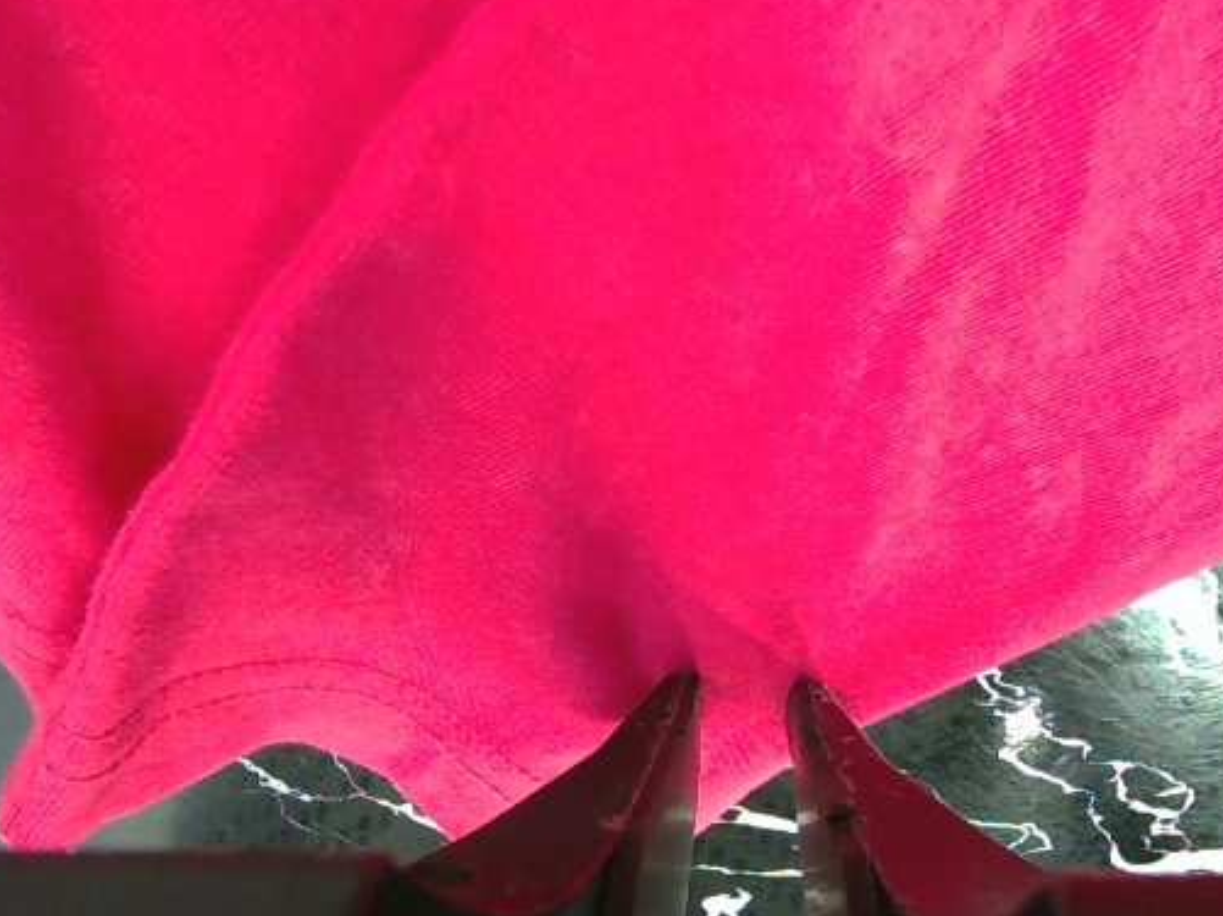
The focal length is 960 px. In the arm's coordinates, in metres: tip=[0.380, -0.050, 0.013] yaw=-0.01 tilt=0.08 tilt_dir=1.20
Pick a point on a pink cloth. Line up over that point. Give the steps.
Pink cloth: at (823, 299)
Where the gripper would land: (740, 701)
Offset right in the picture ≈ 0.008 m
Offset up in the picture ≈ 0.072 m
Picture right, in the arm's axes = (cos(yaw), sin(yaw)) = (cos(-0.01), sin(-0.01)) = (1.000, -0.010)
Picture up, in the arm's axes = (-sin(yaw), cos(yaw)) = (0.010, 1.000)
Move = offset right * picture right + offset up * picture up = 0.008 * (1.000, -0.010) + 0.072 * (0.010, 1.000) = (0.009, 0.072) m
Goal = tip + move = (0.380, -0.050) + (0.009, 0.072) = (0.389, 0.022) m
Distance to move = sqrt(0.009^2 + 0.072^2) = 0.073 m
Lined up before moving (within 0.02 m)? 0.073 >= 0.02, so no
